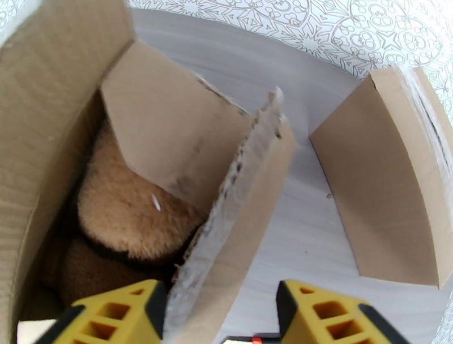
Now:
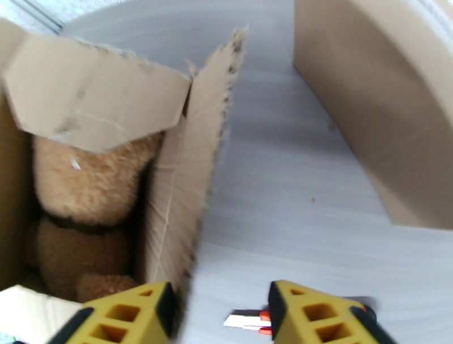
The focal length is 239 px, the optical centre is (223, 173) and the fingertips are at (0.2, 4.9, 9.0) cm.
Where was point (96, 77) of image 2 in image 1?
[214, 131]
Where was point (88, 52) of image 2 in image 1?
[211, 100]
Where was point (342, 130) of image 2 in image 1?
[336, 200]
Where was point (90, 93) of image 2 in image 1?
[206, 149]
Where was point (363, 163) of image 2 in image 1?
[347, 229]
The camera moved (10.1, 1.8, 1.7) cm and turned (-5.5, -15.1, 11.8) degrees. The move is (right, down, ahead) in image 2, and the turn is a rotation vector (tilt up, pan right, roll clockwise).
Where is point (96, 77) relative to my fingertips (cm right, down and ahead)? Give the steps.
In image 1: (214, 131)
Lens distortion: too large to triangulate
Estimated depth: about 11.6 cm
Right of the camera: about -7.5 cm
Down from the camera: about -5.7 cm
From the fingertips = (right, down, depth) - fingertips = (-7.5, -5.7, 11.6) - (0.2, 4.9, 9.0) = (-7.7, -10.6, 2.6) cm
Between the fingers? no
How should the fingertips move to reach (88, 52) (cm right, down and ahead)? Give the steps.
In image 1: (211, 100)
Lens distortion: too large to triangulate
Estimated depth: about 11.2 cm
Right of the camera: about -8.3 cm
Down from the camera: about -7.3 cm
From the fingertips = (right, down, depth) - fingertips = (-8.3, -7.3, 11.2) - (0.2, 4.9, 9.0) = (-8.5, -12.2, 2.2) cm
Between the fingers? no
